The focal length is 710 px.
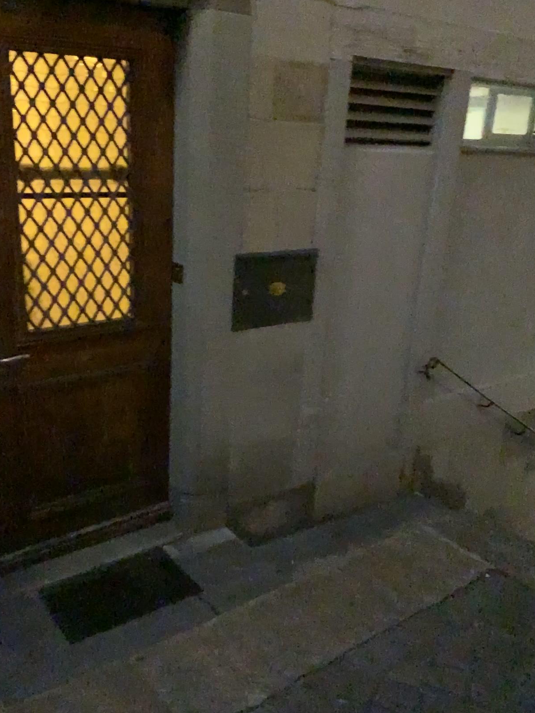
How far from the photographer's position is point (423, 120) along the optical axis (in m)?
3.66

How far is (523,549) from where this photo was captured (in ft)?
8.57

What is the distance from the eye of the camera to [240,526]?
3.56 metres

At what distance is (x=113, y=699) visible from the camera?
67.8 inches

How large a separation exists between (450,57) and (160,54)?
1.59 metres

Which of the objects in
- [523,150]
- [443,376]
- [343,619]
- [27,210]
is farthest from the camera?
[443,376]

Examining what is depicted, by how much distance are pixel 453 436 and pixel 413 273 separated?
124 cm

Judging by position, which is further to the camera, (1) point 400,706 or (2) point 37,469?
(2) point 37,469

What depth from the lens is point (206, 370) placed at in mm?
3168

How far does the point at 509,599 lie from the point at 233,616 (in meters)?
0.89

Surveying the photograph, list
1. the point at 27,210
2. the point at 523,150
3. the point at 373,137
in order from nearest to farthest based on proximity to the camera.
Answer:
the point at 27,210
the point at 373,137
the point at 523,150

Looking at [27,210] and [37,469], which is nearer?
[27,210]

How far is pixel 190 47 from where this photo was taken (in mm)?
2717

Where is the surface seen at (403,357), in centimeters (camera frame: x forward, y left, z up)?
(409, -78, 0)

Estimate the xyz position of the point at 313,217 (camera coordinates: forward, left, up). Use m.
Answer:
(3.31, -0.22, 0.65)

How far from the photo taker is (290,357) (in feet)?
11.4

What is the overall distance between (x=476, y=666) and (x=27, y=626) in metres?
1.66

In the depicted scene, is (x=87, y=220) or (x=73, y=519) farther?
(x=73, y=519)

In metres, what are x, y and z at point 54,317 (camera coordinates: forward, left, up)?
(2.83, 0.86, 0.16)

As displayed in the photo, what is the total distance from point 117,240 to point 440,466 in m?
2.74

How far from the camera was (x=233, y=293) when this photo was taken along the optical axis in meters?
3.15

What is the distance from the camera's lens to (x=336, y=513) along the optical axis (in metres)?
3.99

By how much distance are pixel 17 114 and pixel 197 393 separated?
53.8 inches
